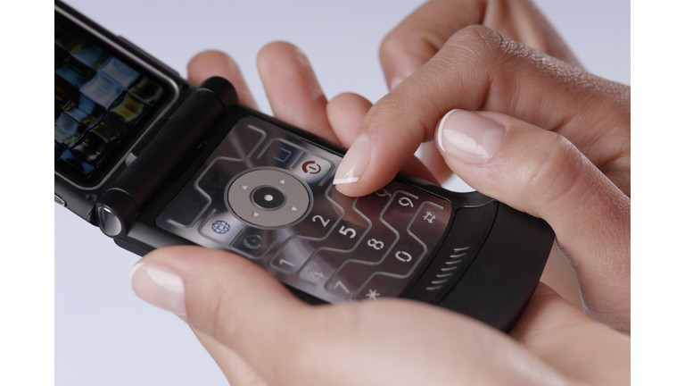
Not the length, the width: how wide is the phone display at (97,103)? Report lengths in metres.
It's about 0.032 m across.
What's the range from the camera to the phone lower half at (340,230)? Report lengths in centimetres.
I'd say 18.3 cm.
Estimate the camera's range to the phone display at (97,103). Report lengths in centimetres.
Depth: 19.7 cm.
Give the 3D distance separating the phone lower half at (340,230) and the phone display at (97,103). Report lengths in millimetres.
Around 64 mm, point to point.
